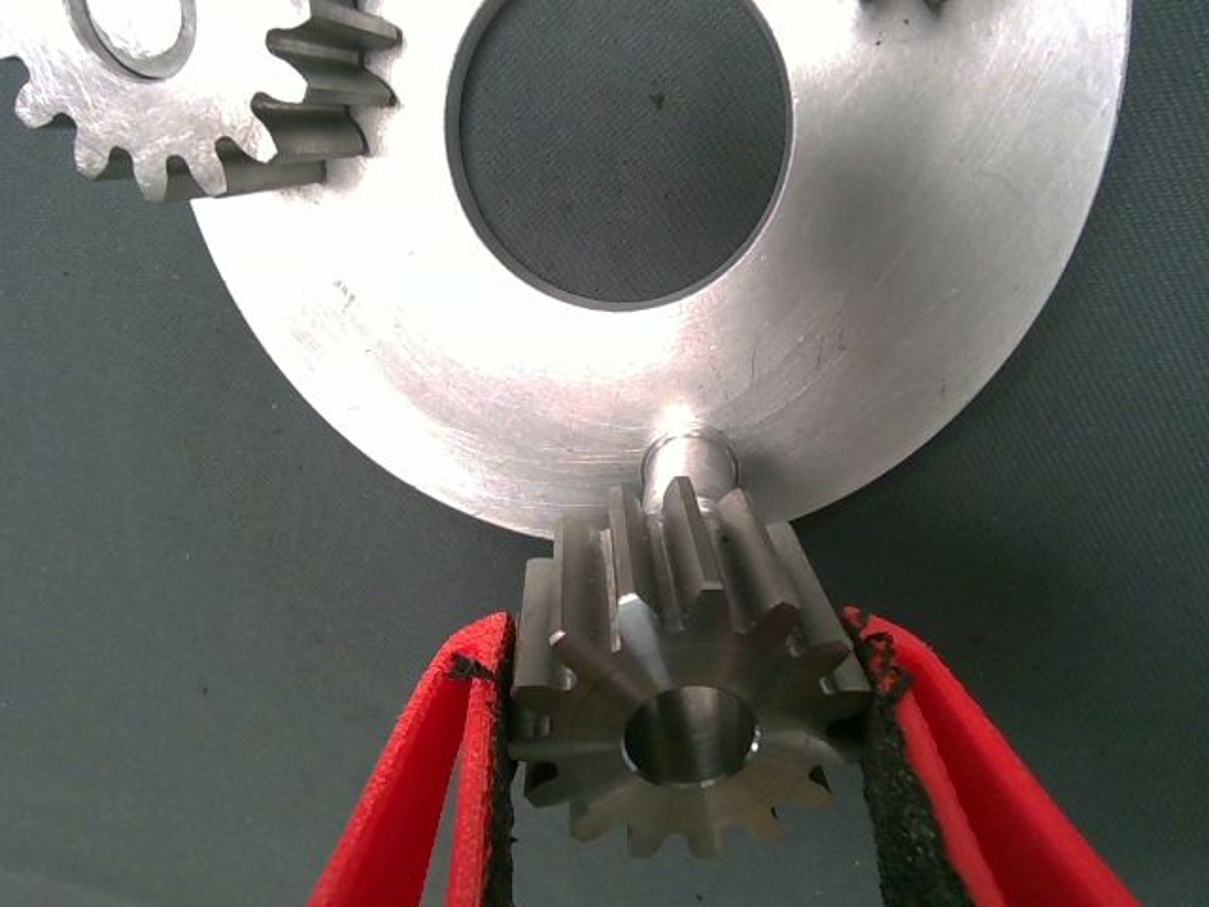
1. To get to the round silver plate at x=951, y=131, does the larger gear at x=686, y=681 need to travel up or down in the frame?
Up
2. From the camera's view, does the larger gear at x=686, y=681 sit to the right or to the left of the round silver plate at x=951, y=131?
Left
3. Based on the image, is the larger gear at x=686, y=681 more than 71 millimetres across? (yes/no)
No
